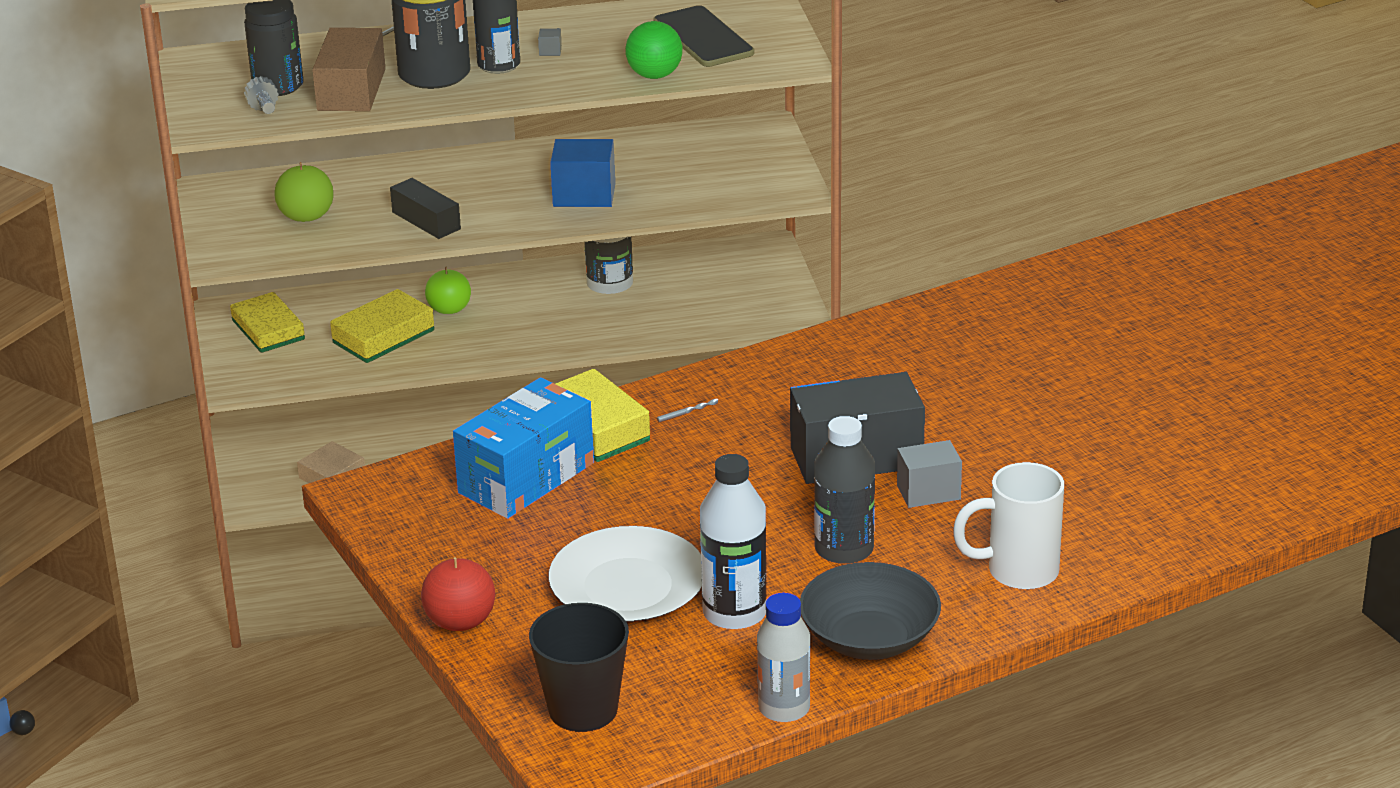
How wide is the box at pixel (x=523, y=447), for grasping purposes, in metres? 0.10 meters
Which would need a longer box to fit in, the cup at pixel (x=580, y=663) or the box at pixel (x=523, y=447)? the box
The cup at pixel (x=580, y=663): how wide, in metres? 0.08 meters
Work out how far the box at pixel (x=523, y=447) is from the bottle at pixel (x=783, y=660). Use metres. 0.41 meters
